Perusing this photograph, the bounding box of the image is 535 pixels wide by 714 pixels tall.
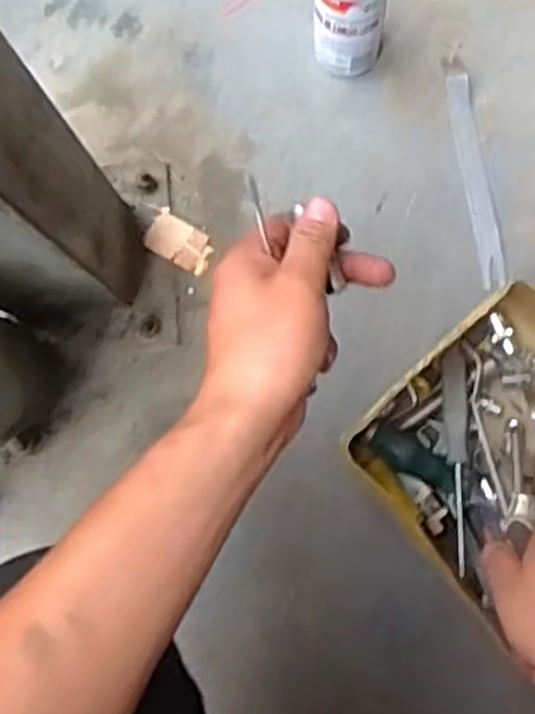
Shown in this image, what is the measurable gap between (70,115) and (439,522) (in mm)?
499

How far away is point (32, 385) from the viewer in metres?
0.643

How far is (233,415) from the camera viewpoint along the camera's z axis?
13.94 inches

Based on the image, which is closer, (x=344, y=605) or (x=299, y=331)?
(x=299, y=331)

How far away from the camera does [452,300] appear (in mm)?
698

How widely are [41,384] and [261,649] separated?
10.85 inches

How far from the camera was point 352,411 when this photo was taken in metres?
0.699

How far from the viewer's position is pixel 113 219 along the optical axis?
64.2 cm

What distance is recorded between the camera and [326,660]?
681 millimetres

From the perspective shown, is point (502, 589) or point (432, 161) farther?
point (432, 161)

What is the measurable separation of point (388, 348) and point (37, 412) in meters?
0.303

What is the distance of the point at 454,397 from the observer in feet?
2.141

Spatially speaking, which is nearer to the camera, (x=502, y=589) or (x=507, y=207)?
(x=502, y=589)

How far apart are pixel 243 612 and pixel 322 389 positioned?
0.612ft

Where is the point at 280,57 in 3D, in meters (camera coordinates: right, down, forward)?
(0.012, -0.294, 0.725)

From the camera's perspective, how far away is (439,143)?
0.705 m

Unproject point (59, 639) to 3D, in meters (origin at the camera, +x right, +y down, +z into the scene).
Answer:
(-0.077, 0.102, 0.327)

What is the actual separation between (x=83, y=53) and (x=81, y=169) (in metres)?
0.257

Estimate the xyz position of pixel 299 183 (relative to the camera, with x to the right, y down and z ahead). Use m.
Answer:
(0.031, -0.166, 0.724)

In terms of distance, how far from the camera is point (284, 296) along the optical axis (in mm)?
367

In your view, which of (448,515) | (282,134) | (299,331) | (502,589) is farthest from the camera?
(282,134)

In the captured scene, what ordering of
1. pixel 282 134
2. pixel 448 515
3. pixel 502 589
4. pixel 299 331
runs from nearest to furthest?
pixel 299 331
pixel 502 589
pixel 448 515
pixel 282 134

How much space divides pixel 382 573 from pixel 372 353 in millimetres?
180
